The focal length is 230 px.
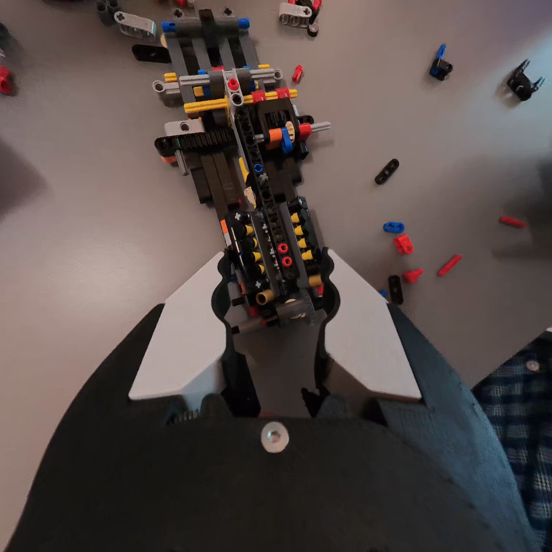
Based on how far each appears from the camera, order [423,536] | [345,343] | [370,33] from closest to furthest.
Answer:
1. [423,536]
2. [345,343]
3. [370,33]

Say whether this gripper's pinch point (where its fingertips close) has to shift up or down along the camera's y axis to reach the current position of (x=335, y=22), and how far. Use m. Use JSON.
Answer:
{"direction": "up", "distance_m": 0.179}

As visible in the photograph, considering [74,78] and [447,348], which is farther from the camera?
[447,348]

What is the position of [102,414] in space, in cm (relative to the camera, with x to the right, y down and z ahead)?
(-4.2, 3.4, 5.7)

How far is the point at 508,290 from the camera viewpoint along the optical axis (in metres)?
0.199

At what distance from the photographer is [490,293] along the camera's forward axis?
19.6 cm

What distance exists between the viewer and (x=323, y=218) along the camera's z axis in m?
0.175

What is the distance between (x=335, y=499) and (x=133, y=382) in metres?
0.056

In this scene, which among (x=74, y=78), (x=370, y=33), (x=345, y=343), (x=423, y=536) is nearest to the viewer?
(x=423, y=536)

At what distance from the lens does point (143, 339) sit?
0.250 feet

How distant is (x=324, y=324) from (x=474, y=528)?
0.052m

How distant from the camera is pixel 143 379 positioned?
64mm

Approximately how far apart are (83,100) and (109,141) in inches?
1.17

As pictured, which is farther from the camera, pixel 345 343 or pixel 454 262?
pixel 454 262

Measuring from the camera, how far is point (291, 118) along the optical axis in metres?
0.146

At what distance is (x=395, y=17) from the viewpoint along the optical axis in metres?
0.186

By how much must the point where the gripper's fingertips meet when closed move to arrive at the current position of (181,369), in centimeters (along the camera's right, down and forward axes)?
(-2.7, 4.2, -8.5)

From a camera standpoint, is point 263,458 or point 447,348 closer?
point 263,458

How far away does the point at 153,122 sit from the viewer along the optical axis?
15.7 centimetres

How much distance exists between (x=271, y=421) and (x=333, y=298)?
5.6 cm

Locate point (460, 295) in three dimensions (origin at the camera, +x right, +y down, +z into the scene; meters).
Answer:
(0.153, 0.017, 0.191)

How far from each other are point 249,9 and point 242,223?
0.551 feet

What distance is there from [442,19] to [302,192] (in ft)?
0.629

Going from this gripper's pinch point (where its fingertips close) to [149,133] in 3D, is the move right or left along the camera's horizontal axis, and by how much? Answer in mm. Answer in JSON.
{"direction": "left", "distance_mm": 86}

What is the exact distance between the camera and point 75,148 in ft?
0.490

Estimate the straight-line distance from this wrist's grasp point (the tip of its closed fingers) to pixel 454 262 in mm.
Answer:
147

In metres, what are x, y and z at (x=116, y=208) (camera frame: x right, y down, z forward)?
(-0.105, -0.045, 0.153)
